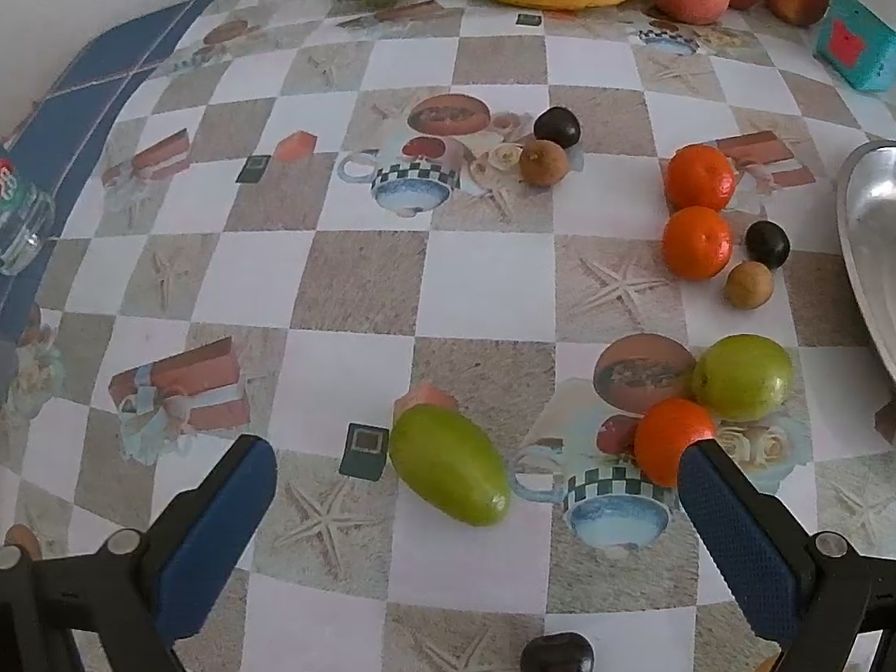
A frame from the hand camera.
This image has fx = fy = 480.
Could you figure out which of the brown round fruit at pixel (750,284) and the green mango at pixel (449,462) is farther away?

the brown round fruit

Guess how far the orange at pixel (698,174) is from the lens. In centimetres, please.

23.1 cm

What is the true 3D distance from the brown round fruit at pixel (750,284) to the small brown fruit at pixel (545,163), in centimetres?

12.5 cm

